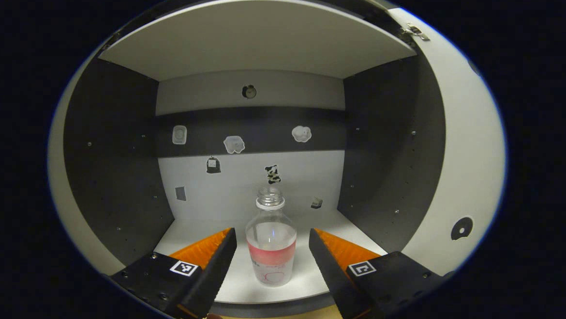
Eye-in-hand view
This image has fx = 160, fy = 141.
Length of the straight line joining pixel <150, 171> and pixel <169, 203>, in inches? 5.0 inches
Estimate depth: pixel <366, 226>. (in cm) 29.5 centimeters
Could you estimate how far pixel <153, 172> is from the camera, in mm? 264 millimeters
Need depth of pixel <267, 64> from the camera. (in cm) 28.4 centimeters
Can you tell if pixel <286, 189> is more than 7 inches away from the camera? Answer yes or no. Yes
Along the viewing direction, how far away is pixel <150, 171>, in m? 0.253 meters
